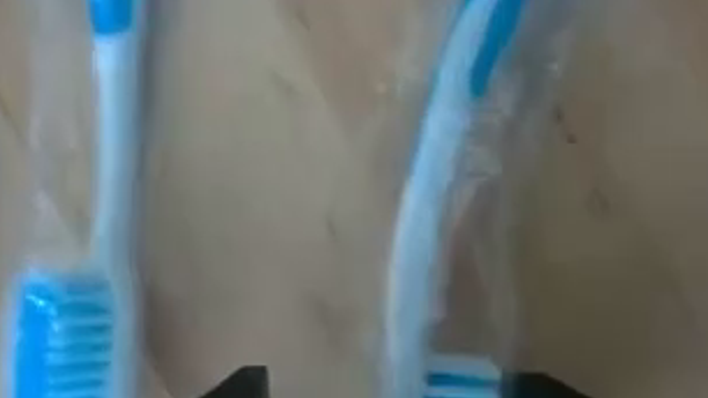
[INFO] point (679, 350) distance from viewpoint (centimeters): 11.0
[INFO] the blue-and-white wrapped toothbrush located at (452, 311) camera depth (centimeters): 11.3
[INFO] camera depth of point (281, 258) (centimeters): 11.7
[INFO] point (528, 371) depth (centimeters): 11.2
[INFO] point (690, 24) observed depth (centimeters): 10.8
